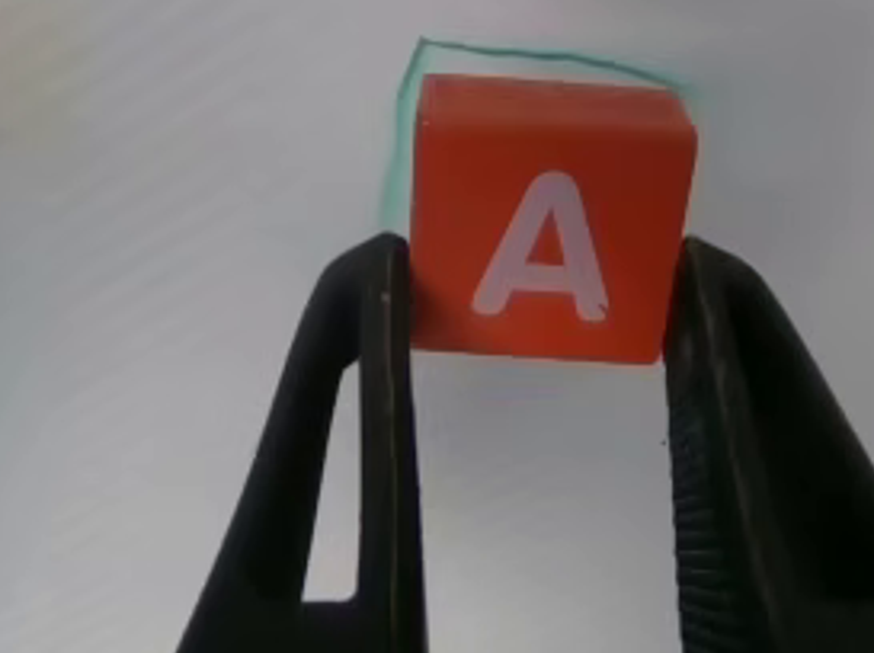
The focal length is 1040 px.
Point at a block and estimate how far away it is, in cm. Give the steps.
Location: (558, 158)
Edge pixels: (541, 358), (560, 83)
Size in the image = sqrt((560 - 541)^2 + (358 - 83)^2) = 276 px
Actual size ≈ 3.1 cm
Distance = focal length * actual size / size in the image = 1040 * 3.1 / 276 = 11.7 cm
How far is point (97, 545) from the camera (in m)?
0.20
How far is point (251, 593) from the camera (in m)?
0.08
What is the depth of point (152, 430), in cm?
19.3
